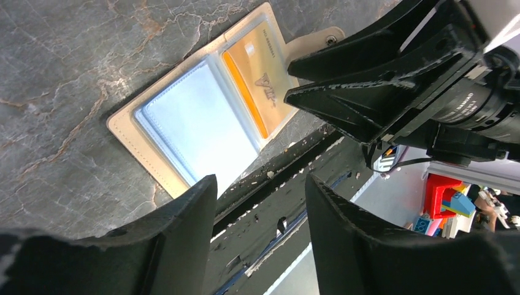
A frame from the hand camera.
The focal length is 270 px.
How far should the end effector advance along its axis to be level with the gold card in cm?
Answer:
around 10.8 centimetres
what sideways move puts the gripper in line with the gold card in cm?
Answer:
left by 0.6 centimetres
